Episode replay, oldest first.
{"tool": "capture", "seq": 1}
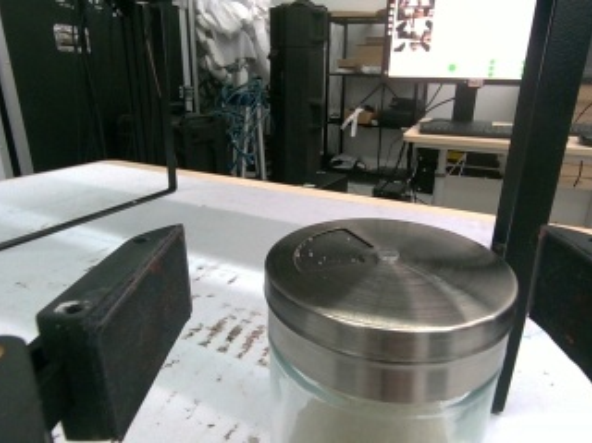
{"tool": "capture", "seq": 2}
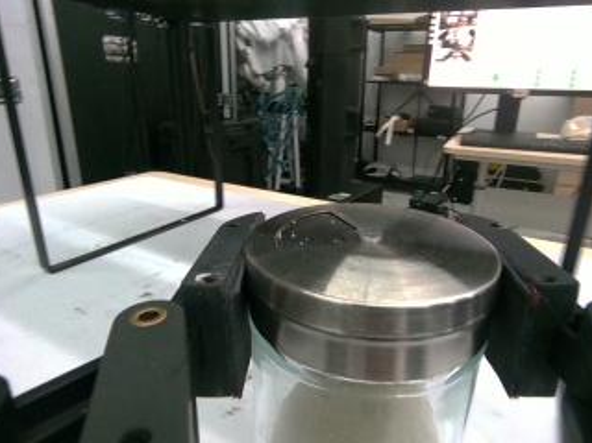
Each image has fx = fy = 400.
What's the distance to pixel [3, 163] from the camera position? 1.65 m
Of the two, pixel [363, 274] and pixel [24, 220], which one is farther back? pixel [24, 220]
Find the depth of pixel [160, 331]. 0.06 m
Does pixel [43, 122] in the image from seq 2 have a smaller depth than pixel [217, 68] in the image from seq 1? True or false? true
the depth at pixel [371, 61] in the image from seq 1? 2.87 m
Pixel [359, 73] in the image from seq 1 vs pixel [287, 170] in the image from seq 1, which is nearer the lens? pixel [287, 170] in the image from seq 1
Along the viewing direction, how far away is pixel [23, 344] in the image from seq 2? 0.24 m
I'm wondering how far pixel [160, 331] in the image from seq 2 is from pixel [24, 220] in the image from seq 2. 0.46 m
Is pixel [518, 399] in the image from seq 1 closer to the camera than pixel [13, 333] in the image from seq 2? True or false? true
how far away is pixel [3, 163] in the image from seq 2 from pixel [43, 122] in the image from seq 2 0.22 m
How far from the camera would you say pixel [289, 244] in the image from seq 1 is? 0.09 m
